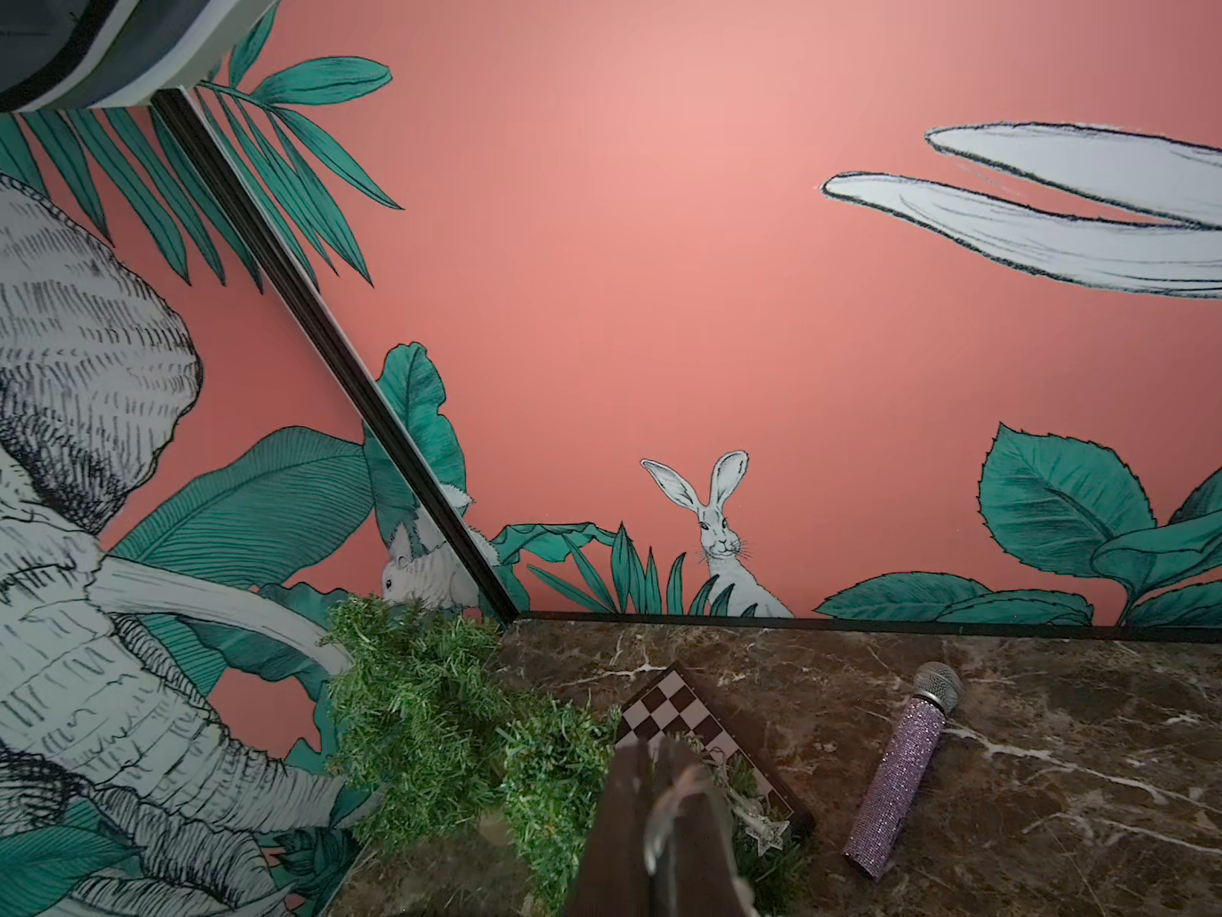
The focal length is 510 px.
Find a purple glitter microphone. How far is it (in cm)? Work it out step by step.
Pixel: (905, 769)
Edges: (860, 868), (947, 665)
Apparent span = √((947 - 860)² + (868 - 665)²) = 221 px
Physical span ≈ 23.1 cm
Distance = focal length × physical span / apparent span = 510 × 23.1 / 221 = 53.3 cm
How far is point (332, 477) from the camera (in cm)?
84.4
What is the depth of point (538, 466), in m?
0.87
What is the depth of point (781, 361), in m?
0.63
